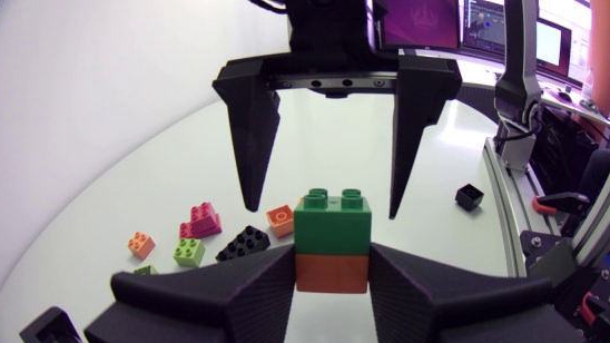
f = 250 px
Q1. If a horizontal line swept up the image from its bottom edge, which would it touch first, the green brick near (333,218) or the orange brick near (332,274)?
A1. The orange brick.

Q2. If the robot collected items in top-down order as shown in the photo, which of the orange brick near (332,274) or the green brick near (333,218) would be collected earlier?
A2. The green brick.

